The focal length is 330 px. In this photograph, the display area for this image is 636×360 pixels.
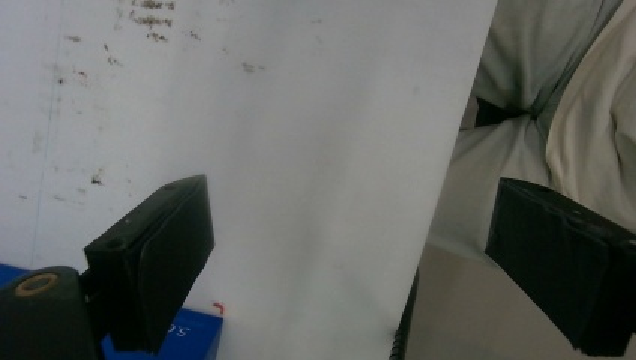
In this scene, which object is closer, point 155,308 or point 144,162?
point 155,308

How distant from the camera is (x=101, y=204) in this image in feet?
0.814

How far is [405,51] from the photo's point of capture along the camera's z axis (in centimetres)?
23.6

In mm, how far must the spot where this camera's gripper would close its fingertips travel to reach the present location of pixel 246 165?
148

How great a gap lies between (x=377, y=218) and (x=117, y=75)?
21.9 cm

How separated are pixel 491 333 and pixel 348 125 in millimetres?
1028

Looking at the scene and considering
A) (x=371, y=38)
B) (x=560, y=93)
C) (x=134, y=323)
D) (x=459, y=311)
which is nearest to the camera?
(x=134, y=323)

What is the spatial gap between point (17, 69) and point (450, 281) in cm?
102.1

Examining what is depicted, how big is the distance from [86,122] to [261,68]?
0.448ft

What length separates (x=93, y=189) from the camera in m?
0.246

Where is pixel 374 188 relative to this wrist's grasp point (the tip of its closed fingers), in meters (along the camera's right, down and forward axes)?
(0.033, -0.001, 0.136)

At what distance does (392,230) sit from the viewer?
25.4 centimetres

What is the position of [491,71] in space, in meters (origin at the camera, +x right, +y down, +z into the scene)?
(0.212, -0.134, 0.397)

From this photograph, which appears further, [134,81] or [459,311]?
[459,311]

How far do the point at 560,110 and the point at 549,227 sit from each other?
1.223ft

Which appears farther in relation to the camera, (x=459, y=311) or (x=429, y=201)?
(x=459, y=311)

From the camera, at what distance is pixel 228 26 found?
232 mm

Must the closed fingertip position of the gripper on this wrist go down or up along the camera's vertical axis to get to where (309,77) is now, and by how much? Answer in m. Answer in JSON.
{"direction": "up", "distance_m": 0.083}

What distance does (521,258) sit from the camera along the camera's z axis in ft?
0.266

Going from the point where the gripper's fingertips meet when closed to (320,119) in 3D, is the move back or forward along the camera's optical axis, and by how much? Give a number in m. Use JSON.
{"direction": "forward", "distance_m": 0.128}

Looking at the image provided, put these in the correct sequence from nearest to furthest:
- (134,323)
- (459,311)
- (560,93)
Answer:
(134,323) < (560,93) < (459,311)

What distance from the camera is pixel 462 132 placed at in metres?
0.442

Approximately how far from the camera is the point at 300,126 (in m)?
0.242

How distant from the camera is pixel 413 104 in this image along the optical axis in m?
0.241

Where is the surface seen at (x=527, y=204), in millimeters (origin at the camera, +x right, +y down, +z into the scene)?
(50, 6, 78)

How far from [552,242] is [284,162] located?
0.193 m

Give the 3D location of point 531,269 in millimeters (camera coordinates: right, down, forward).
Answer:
(51, 21, 78)
